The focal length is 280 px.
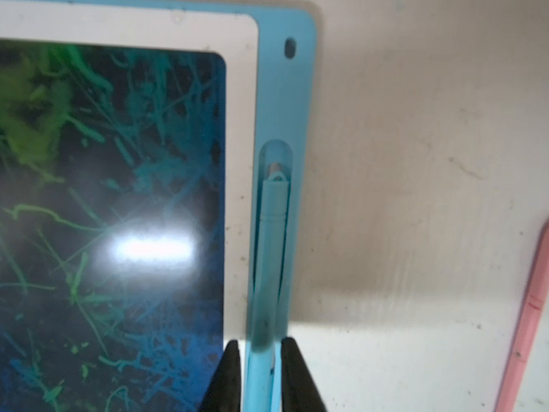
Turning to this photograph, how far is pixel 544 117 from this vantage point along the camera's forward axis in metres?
0.092

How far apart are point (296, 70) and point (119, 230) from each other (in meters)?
0.074

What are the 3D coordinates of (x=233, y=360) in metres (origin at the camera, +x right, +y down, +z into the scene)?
(-0.013, 0.044, 0.084)

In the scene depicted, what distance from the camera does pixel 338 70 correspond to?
0.272 feet

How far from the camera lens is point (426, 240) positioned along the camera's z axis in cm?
10.2

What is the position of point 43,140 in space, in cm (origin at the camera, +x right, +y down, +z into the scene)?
(-7.1, -1.9, 7.9)

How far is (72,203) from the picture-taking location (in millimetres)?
85

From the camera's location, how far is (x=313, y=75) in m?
0.083

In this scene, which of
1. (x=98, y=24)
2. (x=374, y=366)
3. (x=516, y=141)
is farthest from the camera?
(x=374, y=366)

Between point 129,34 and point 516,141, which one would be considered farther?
point 516,141

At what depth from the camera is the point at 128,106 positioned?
78mm

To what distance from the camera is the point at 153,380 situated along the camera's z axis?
0.109 metres

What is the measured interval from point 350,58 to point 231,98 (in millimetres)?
36

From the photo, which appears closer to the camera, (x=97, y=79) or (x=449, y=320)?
(x=97, y=79)

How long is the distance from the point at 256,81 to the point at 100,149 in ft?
0.169

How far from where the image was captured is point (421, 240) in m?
0.102

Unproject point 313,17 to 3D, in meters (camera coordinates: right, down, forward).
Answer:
(0.011, -0.049, 0.078)

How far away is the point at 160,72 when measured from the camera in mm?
77

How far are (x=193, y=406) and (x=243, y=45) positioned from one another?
0.129 m

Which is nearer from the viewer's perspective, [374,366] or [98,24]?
[98,24]

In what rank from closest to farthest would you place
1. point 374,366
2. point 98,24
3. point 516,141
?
point 98,24 → point 516,141 → point 374,366

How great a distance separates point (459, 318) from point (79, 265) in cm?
14.2

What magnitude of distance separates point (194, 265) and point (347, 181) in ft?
0.193
